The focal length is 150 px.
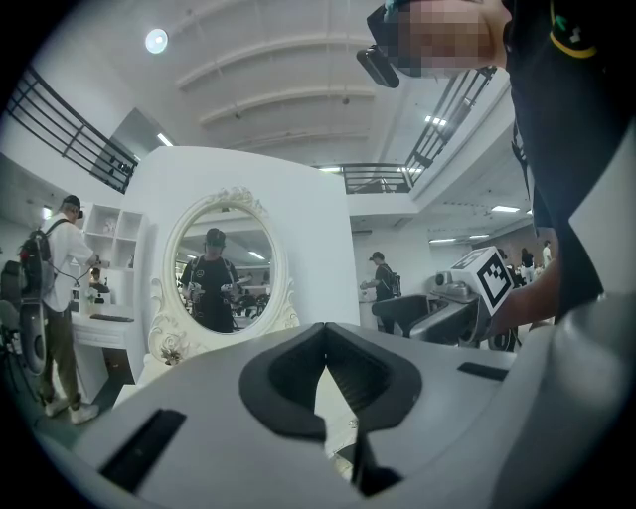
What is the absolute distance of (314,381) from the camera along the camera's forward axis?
89mm

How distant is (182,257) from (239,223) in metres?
0.309

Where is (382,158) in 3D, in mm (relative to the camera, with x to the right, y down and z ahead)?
(2038, -3044, 4203)

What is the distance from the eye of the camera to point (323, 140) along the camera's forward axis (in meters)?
4.453

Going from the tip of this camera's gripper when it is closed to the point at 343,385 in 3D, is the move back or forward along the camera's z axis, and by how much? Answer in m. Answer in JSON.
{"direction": "back", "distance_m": 0.027}

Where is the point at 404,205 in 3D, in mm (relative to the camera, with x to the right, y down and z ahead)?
(1826, -1002, 2872)

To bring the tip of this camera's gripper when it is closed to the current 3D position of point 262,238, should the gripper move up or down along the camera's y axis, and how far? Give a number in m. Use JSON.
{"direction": "up", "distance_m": 0.129}

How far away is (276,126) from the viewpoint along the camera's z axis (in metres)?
3.715

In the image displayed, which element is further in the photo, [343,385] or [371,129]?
[371,129]

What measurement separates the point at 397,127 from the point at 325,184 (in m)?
3.928

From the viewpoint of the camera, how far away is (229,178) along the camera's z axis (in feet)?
3.864

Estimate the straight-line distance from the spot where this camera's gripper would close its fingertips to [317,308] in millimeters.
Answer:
919

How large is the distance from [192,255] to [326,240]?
825 millimetres

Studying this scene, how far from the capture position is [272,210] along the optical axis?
110.1 cm

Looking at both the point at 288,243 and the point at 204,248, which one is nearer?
the point at 204,248

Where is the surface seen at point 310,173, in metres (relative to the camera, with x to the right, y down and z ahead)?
(-0.077, -0.697, 1.236)

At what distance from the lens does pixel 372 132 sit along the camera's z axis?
3862mm

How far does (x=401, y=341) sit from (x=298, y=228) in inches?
41.70

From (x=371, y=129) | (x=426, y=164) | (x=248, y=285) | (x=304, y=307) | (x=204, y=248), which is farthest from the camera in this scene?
(x=371, y=129)

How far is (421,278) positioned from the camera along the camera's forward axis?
377.1 cm

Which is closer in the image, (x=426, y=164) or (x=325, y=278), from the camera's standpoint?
(x=325, y=278)

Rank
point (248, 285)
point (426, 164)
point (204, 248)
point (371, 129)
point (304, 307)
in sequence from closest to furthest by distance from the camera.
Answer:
point (204, 248) < point (248, 285) < point (304, 307) < point (426, 164) < point (371, 129)

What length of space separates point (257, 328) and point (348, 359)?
65.3 centimetres

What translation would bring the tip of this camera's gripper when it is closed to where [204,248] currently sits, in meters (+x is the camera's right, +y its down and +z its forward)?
(-0.517, -0.072, 0.460)

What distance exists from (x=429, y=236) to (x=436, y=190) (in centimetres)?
225.2

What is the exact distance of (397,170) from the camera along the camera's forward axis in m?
3.245

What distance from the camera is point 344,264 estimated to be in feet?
3.504
